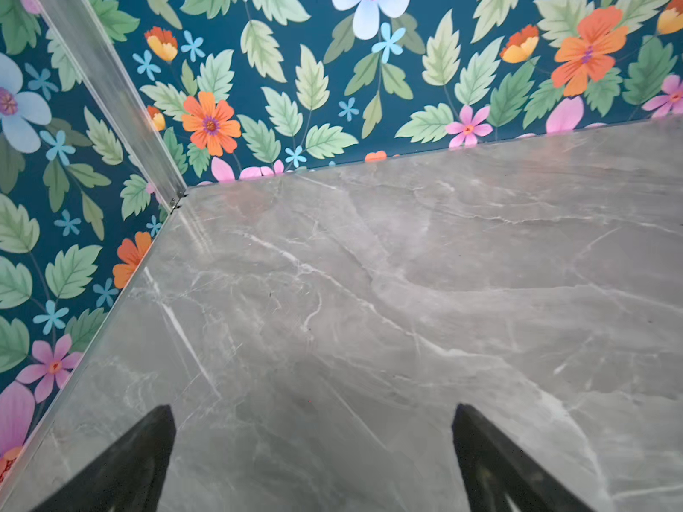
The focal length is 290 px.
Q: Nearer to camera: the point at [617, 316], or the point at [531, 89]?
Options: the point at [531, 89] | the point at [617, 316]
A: the point at [617, 316]
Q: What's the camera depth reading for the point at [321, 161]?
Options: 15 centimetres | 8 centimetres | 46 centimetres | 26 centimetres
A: 46 centimetres
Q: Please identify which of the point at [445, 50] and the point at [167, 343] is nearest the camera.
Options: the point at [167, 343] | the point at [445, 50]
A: the point at [167, 343]
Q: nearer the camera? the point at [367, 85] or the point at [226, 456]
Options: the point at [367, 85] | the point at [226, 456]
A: the point at [226, 456]
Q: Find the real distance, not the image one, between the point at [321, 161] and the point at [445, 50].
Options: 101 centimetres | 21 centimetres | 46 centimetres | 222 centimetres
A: 21 centimetres
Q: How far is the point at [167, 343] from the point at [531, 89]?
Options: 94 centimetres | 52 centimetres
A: 52 centimetres
